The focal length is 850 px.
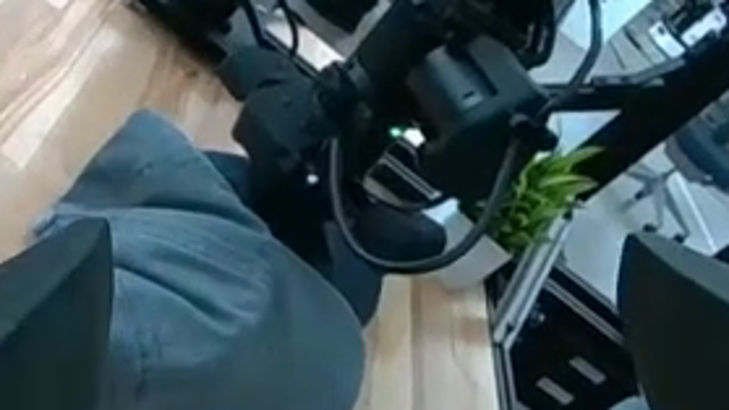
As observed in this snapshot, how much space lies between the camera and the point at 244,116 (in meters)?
0.52

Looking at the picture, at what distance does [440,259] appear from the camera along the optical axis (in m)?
0.50

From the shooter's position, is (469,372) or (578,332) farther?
(578,332)

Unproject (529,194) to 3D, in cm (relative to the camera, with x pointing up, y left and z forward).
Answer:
(1.0, -13.1, 69.2)

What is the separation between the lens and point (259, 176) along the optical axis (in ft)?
1.69

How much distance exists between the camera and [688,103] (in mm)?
744

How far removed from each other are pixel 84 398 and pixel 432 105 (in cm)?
37.9

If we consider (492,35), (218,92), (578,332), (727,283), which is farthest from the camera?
(578,332)

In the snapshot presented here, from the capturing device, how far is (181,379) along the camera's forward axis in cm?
41.6

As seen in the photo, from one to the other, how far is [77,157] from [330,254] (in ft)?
0.56

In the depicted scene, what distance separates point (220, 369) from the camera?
427mm

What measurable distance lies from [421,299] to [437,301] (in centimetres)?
2.2

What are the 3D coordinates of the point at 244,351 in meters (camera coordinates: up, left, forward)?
(-0.073, 0.062, 0.436)

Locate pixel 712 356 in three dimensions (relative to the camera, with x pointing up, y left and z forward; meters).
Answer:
(-0.016, -0.036, 0.092)

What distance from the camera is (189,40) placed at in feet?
2.36

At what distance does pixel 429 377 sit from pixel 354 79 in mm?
261

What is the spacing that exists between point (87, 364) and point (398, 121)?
428 millimetres

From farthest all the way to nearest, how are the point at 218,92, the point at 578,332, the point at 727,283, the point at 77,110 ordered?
the point at 578,332, the point at 218,92, the point at 77,110, the point at 727,283

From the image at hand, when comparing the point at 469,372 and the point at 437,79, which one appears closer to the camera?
the point at 437,79

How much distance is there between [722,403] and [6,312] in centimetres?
7.2

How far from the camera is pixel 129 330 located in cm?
40.3

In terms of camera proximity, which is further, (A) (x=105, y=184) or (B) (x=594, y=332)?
(B) (x=594, y=332)

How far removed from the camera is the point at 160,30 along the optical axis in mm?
703
